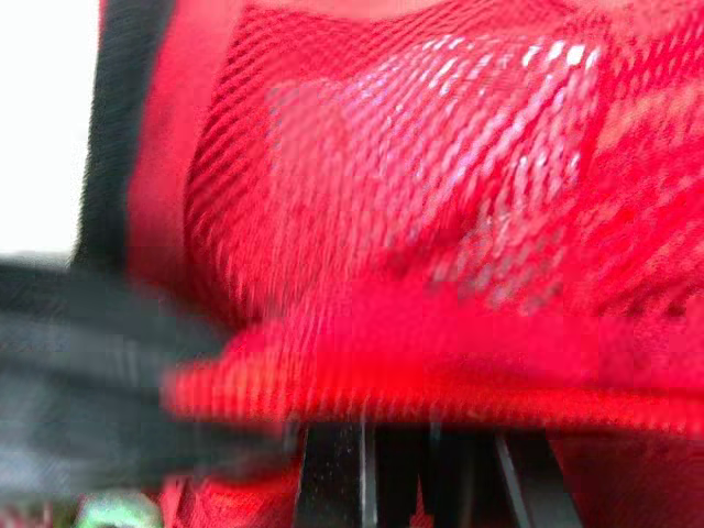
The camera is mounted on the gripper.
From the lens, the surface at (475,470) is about 6.2 cm away.
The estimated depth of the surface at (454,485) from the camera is 6.3 cm.
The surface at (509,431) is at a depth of 6.1 cm.
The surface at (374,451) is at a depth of 5.9 cm.
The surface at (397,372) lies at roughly 6.4 cm from the camera.
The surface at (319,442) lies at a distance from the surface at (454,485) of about 2.1 cm.
